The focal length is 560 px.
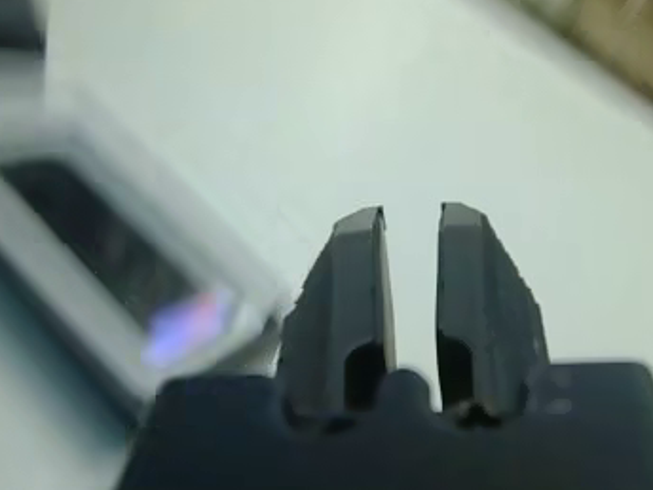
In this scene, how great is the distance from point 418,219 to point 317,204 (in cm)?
5.0

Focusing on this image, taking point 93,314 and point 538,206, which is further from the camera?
point 538,206

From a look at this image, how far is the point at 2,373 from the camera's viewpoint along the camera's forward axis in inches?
6.08

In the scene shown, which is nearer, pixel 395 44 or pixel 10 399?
pixel 10 399

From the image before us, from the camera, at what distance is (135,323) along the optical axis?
154 millimetres

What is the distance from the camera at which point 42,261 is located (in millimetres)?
159

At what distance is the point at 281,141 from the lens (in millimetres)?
276

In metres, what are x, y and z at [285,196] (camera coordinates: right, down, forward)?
(-0.017, -0.021, 0.244)

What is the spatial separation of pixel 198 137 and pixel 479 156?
0.173 metres

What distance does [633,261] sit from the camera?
0.310m

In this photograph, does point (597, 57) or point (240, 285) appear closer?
point (240, 285)

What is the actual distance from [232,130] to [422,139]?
0.386 feet

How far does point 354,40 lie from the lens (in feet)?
1.339

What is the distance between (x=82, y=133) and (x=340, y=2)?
315 millimetres

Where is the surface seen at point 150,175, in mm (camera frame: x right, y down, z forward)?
(-65, -26, 225)

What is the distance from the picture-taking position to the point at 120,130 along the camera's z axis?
23.9cm

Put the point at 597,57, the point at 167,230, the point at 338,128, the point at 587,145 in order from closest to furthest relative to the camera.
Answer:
the point at 167,230 → the point at 338,128 → the point at 587,145 → the point at 597,57

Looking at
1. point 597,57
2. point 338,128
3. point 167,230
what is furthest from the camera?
point 597,57

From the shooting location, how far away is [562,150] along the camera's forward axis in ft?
1.326

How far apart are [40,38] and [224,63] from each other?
0.094 metres

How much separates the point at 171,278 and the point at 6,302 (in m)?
0.041

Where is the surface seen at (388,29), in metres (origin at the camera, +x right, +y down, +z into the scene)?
(0.050, -0.175, 0.455)

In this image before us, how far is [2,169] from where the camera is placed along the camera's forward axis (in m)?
0.176
